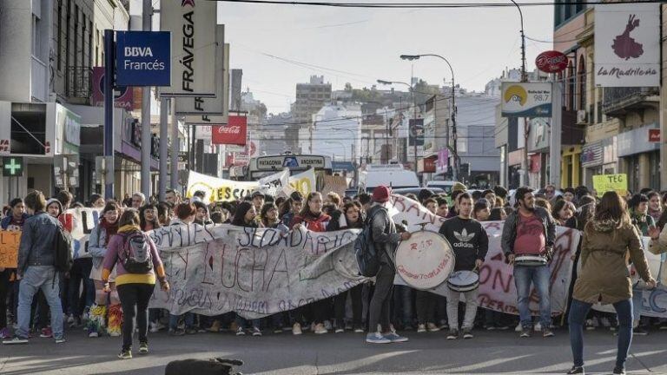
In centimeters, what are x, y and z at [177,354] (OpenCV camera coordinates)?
(-162, 174, 1240)

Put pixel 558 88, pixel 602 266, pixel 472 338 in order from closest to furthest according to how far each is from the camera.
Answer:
pixel 602 266 → pixel 472 338 → pixel 558 88

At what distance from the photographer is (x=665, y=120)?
35156mm

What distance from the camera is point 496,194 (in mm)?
20641

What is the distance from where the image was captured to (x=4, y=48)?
27.2 meters

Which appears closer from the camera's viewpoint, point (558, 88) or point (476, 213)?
point (476, 213)

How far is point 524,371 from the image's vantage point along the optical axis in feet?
36.7

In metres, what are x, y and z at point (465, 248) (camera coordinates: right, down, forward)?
(1.53, 0.71, 13.84)

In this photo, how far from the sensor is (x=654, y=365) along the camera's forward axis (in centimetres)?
1144

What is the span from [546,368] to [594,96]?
117 feet

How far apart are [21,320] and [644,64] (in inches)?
980

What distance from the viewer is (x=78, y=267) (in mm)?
15273

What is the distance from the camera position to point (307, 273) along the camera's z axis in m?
14.6

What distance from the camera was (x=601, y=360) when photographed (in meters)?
11.8

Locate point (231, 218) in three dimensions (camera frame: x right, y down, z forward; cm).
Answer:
(-135, 41, 1573)

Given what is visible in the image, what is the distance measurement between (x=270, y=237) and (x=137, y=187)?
43.4 meters

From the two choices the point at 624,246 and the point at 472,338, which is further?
the point at 472,338

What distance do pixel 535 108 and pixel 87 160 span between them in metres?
15.1

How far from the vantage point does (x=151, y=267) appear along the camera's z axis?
12289mm

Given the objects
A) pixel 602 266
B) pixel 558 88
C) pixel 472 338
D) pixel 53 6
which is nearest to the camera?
pixel 602 266

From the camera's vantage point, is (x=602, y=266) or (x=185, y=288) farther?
(x=185, y=288)

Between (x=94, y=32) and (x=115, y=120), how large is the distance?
817 cm

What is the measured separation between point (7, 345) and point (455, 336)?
16.6 feet
